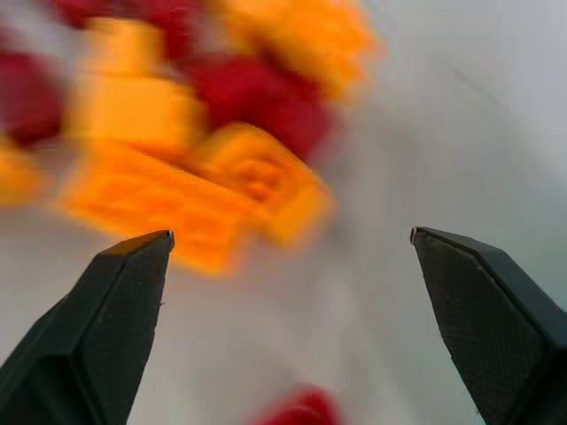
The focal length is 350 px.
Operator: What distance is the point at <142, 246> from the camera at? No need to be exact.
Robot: From the viewpoint of this photo, the point at <142, 246> is 0.08 m away.
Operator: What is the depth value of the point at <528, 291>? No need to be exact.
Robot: The range from the camera to the point at <528, 291> is 0.06 m.
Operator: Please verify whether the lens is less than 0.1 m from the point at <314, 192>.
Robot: Nope.
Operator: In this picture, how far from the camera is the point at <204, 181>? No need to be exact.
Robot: Relative to the camera, the point at <204, 181> sits at a depth of 0.14 m.
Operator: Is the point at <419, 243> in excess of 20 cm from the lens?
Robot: Nope.
